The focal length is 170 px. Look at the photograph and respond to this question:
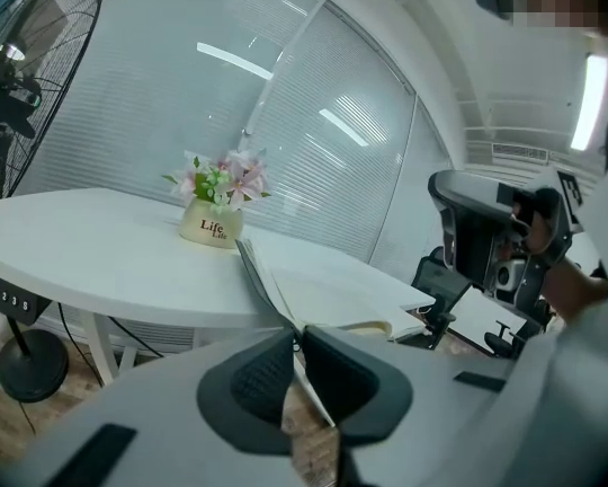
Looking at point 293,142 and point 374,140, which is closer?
point 293,142

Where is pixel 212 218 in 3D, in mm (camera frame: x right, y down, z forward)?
(-162, -45, 276)

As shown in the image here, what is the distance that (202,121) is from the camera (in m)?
0.522

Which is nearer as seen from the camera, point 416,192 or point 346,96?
point 346,96

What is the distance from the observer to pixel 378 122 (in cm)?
96.7

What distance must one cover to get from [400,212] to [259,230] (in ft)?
3.931

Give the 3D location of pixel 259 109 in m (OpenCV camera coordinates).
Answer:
(-0.186, -0.577, 0.607)

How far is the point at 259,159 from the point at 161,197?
551mm

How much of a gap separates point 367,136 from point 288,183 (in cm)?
63.8

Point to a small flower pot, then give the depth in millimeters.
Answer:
[212, 223], 278 millimeters

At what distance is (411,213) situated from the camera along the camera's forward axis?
144.0 centimetres

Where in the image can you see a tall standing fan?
[14, 77]

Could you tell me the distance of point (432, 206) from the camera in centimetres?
168.6

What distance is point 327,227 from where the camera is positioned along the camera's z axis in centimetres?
99.1

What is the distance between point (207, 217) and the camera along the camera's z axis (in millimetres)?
271

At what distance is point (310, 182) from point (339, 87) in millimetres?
607

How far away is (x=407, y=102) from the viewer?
3.478ft

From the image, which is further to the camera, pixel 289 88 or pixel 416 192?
pixel 416 192

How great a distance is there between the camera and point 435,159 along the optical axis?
4.885ft
